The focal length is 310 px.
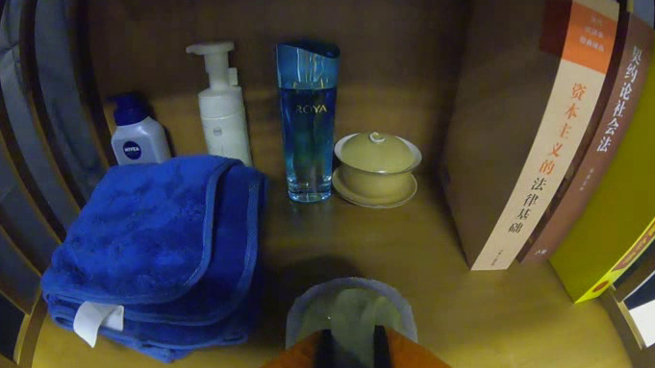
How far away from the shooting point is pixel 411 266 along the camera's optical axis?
0.846 ft

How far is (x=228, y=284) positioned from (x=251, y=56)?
24.5 centimetres

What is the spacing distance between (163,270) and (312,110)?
0.608 ft

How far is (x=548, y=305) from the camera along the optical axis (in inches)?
8.16

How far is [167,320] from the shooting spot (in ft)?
0.531

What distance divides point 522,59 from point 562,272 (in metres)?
0.224

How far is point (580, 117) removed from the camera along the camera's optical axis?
0.150m

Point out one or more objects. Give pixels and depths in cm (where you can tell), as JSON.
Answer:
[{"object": "clear glass cup", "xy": [350, 323]}, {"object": "lidded cup", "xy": [377, 164], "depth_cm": 28.2}, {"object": "countertop", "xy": [494, 332], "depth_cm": 19.3}, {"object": "folded blue towel", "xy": [158, 246], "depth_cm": 18.3}]

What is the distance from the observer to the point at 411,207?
1.070 ft

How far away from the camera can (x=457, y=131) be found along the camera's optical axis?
12.32 inches

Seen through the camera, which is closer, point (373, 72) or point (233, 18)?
point (233, 18)

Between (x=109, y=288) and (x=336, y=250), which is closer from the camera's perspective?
(x=109, y=288)

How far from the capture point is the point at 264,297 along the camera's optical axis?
0.231 metres

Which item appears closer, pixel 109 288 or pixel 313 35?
pixel 109 288

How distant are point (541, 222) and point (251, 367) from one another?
26.7 cm

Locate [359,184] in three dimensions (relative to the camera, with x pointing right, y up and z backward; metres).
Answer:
(0.030, -0.001, -0.301)

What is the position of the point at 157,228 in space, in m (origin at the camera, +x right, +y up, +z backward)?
(-0.115, -0.031, -0.188)

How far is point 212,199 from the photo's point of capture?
7.90 inches
